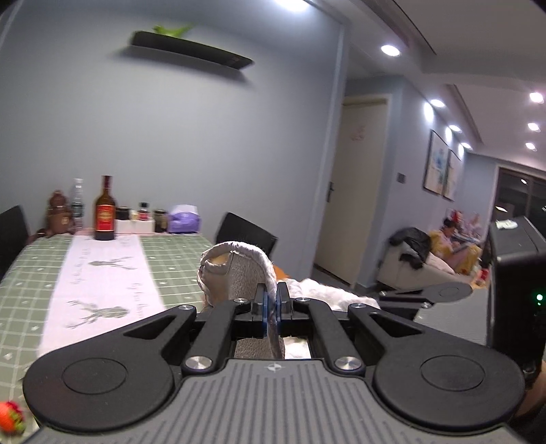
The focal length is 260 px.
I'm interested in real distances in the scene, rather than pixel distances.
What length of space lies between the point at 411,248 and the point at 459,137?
8.308 feet

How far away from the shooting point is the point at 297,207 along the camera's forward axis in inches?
62.52

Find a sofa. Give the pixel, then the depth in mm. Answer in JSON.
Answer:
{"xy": [409, 269], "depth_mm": 2244}

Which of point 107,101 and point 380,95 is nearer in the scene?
point 107,101

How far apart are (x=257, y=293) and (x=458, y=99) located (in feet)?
12.200

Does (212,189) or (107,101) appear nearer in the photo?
(107,101)

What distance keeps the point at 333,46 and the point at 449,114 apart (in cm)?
219.3

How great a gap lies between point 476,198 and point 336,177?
3.163m

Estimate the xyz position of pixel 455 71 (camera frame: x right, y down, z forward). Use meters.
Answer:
(1.632, -1.410, 1.535)

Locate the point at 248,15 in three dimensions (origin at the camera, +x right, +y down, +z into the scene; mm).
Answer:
(-143, -1151, 1018)

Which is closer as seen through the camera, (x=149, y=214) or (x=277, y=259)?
(x=149, y=214)

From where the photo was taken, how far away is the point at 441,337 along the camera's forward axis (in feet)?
0.202

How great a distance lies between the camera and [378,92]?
89.77 inches

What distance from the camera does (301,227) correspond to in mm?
1652

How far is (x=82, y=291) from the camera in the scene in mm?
482

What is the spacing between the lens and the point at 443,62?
160.7 cm

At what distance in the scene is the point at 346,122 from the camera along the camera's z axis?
270.7 cm

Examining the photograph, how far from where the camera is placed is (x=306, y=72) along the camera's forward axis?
1343mm
